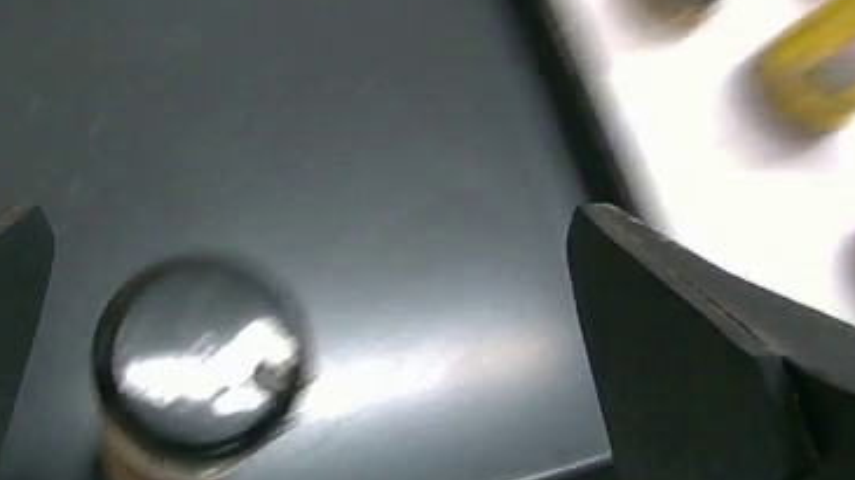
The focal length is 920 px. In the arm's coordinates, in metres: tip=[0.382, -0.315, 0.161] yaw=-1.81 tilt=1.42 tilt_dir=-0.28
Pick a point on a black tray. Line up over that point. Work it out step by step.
Black tray: pixel (375, 66)
Spot straight below the gripper: (259, 311)
Error right in the image ≈ 0.055 m
Error up in the image ≈ 0.131 m
Image right, in the arm's axes = (cos(yaw), sin(yaw)) = (cos(-1.81), sin(-1.81)) = (-0.237, -0.972)
Image up, in the arm's axes = (-sin(yaw), cos(yaw)) = (0.972, -0.237)
Move = error right × image right + error up × image up = 0.055 × (-0.237, -0.972) + 0.131 × (0.972, -0.237) = (0.114, -0.085) m
Goal = tip + move = (0.382, -0.315) + (0.114, -0.085) = (0.496, -0.400) m
Distance to move = √(0.114² + (-0.085)²) = 0.142 m
Lined up to begin with (within 0.02 m)? 0.142 ≥ 0.02, so no
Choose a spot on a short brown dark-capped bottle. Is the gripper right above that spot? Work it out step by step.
Short brown dark-capped bottle: pixel (200, 375)
Spot straight below the gripper: (259, 311)
Error right in the image ≈ -0.011 m
Error up in the image ≈ -0.013 m
Image right, in the arm's axes = (cos(yaw), sin(yaw)) = (cos(-1.81), sin(-1.81)) = (-0.237, -0.972)
Image up, in the arm's axes = (-sin(yaw), cos(yaw)) = (0.972, -0.237)
Move = error right × image right + error up × image up = -0.011 × (-0.237, -0.972) + (-0.013) × (0.972, -0.237) = (-0.010, 0.014) m
Goal = tip + move = (0.382, -0.315) + (-0.010, 0.014) = (0.372, -0.301) m
Distance to move = √((-0.010)² + 0.014²) = 0.017 m
Lined up (within 0.02 m)? 0.017 < 0.02, so yes
